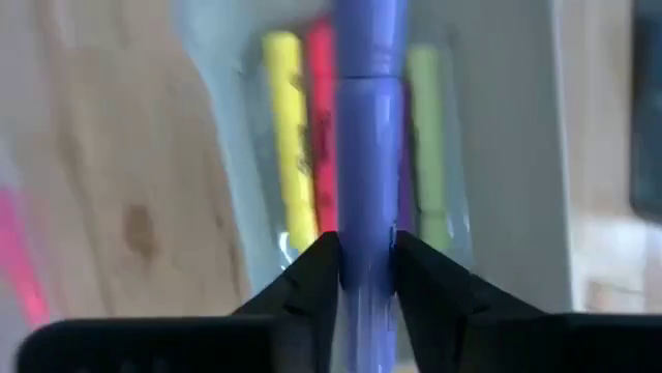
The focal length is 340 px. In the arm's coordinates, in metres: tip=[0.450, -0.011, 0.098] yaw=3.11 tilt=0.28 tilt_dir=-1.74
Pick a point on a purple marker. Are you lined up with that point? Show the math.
Purple marker: pixel (370, 25)
Spot straight below the gripper: (368, 245)
Offset right in the image ≈ -0.003 m
Offset up in the image ≈ 0.060 m
Image right, in the arm's axes = (cos(yaw), sin(yaw)) = (cos(3.11), sin(3.11)) = (-1.000, 0.032)
Image up, in the arm's axes = (-sin(yaw), cos(yaw)) = (-0.032, -1.000)
Move = offset right * image right + offset up * image up = -0.003 * (-1.000, 0.032) + 0.060 * (-0.032, -1.000) = (0.001, -0.060) m
Target = tip + move = (0.450, -0.011) + (0.001, -0.060) = (0.451, -0.071) m
Length of the move = sqrt(0.001^2 + (-0.060)^2) = 0.060 m
Lined up (within 0.02 m)? 0.060 >= 0.02, so no
